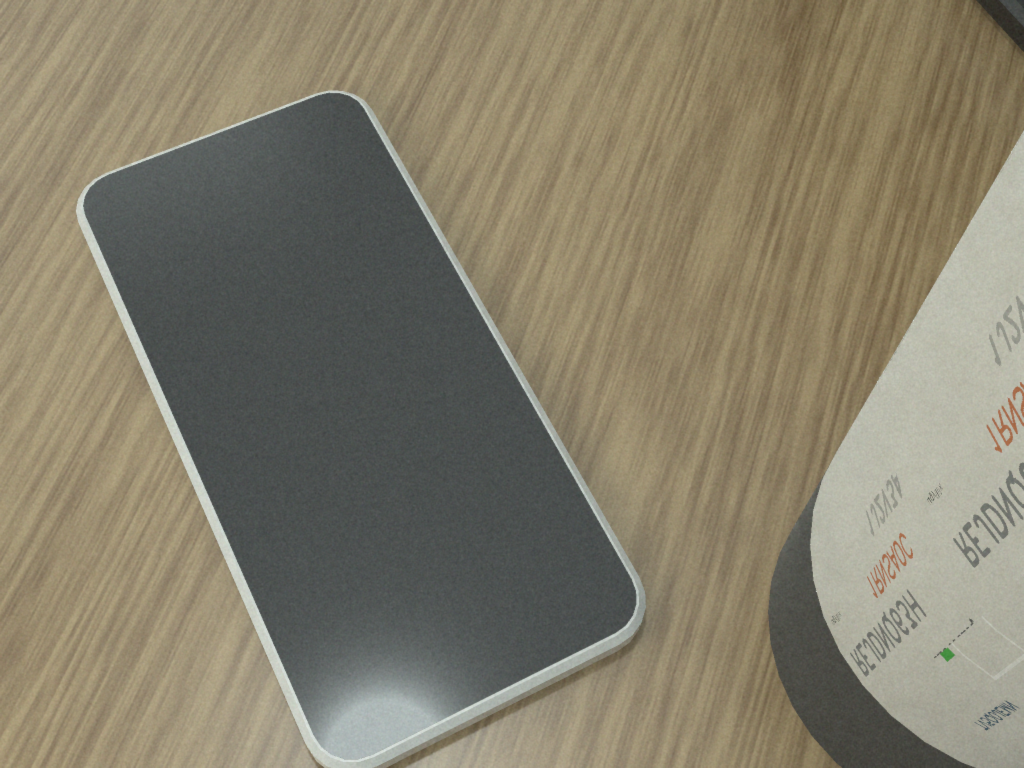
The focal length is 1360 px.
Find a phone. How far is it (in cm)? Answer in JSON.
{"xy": [356, 431], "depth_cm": 28.5}
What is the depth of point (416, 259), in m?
0.305
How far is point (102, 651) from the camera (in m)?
0.272
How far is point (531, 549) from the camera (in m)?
0.275
